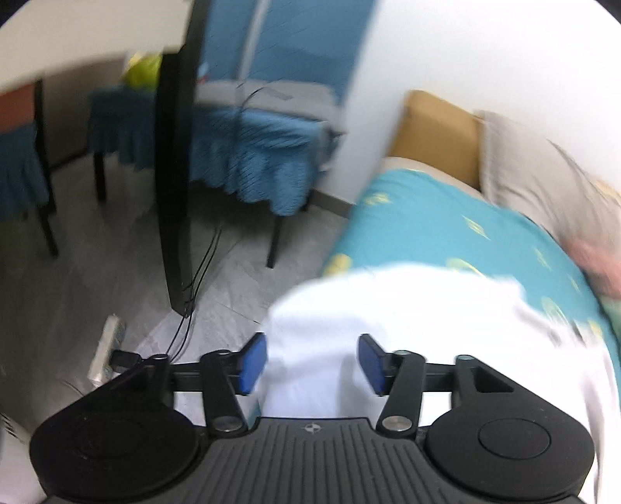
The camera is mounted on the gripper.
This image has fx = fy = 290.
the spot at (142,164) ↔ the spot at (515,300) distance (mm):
908
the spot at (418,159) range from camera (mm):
718
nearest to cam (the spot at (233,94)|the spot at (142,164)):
spot at (233,94)
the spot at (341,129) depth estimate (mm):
664
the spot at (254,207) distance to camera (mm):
1001
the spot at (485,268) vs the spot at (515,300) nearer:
spot at (515,300)
